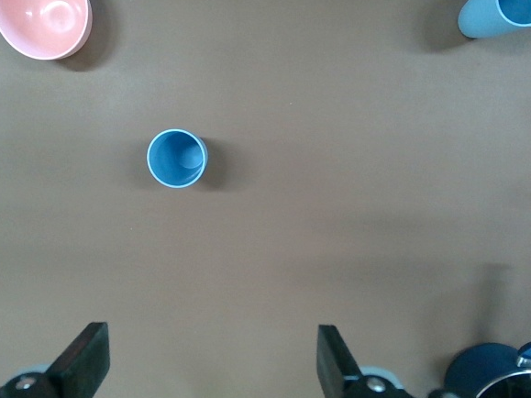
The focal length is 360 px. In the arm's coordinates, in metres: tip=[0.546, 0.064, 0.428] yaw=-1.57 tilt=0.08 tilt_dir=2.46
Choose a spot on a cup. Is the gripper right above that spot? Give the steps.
Cup: pixel (177, 154)
Spot straight below the gripper: (243, 194)
Gap right in the picture ≈ -0.106 m
Gap up in the picture ≈ 0.068 m
Picture right, in the arm's axes = (cos(yaw), sin(yaw)) = (cos(-1.57), sin(-1.57)) = (0.001, -1.000)
Picture up, in the arm's axes = (-sin(yaw), cos(yaw)) = (1.000, 0.001)
Move = gap right × picture right + gap up × picture up = -0.106 × (0.001, -1.000) + 0.068 × (1.000, 0.001) = (0.068, 0.106) m
Target = tip + move = (0.546, 0.064) + (0.068, 0.106) = (0.614, 0.170) m
Length of the move = √(0.068² + 0.106²) = 0.126 m
Lined up (within 0.02 m)? 0.126 ≥ 0.02, so no
